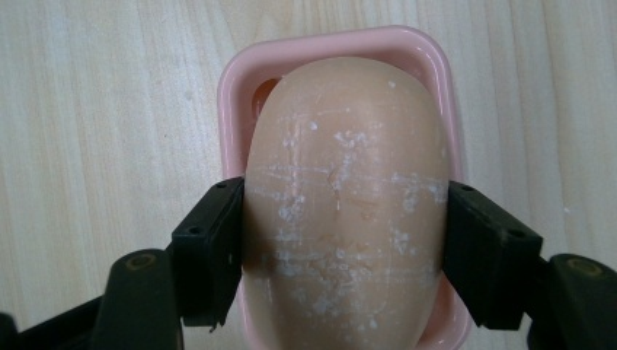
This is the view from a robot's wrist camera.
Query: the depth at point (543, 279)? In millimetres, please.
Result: Roughly 65 mm.
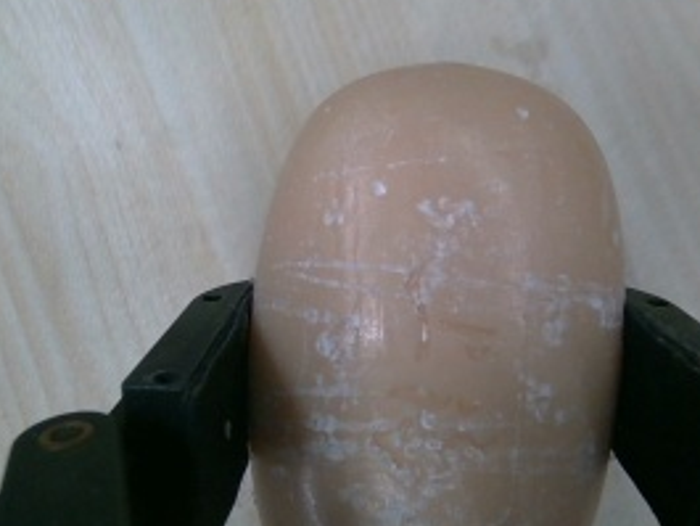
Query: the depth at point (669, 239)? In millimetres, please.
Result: Roughly 126 mm.
